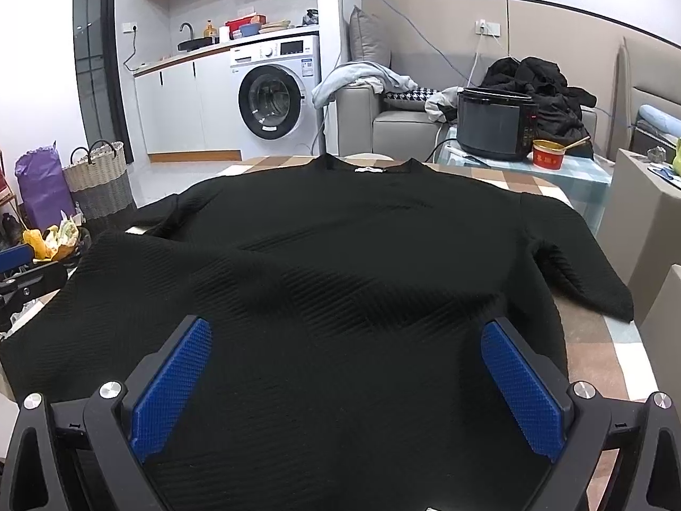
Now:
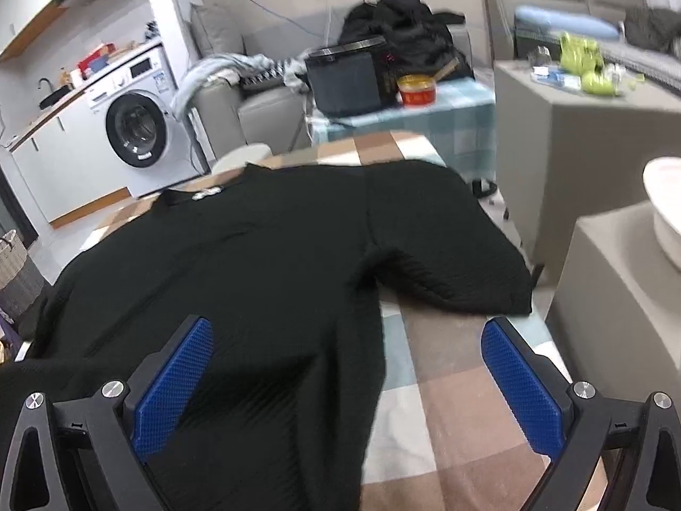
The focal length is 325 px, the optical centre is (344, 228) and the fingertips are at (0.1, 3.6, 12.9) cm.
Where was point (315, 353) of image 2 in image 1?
[495, 294]
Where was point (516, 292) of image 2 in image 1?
[627, 302]
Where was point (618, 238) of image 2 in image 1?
out of view
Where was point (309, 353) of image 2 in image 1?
[489, 293]
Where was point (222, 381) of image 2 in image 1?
[398, 299]
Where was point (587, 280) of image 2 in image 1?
[672, 309]
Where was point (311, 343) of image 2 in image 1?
[490, 288]
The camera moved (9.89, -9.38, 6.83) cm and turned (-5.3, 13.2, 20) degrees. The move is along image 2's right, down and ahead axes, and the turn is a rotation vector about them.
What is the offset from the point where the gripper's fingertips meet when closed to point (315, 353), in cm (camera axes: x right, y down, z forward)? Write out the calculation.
Same point in image 1: (495, 294)
Lens distortion: large, but it mostly cancels out here
With the camera's turn undone = (495, 294) rotated by (5.3, -13.2, -20) degrees = (419, 221)
Disparity in y = 221 − 353 = -132 px
Pixels from centre = 221 − 228 = -7 px
Depth = (focal length × move down − pixels from centre × move ahead) ÷ disparity = (325 × (-9.38) − (-7) × 6.83) ÷ (-132) = (-3048.5 − (-47.81)) ÷ (-132) = -3000.69 ÷ (-132) = 22.7 cm
Right of the camera ≈ -2.1 cm
Down from the camera ≈ 9.2 cm
Offset = (right, down, depth) − fingertips = (-2.1, 9.2, 22.7) − (0.1, 3.6, 12.9) = (-2.2, 5.6, 9.8) cm
Would closing now pinch that exact spot? no
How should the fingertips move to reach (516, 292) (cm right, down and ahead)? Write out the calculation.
Same point in image 1: (627, 302)
Lens distortion: too large to triangulate
Depth ≈ 24.2 cm
Right of the camera ≈ 14.5 cm
Down from the camera ≈ 5.3 cm
Offset = (right, down, depth) − fingertips = (14.5, 5.3, 24.2) − (0.1, 3.6, 12.9) = (14.4, 1.7, 11.3) cm
Would closing now pinch that exact spot? no
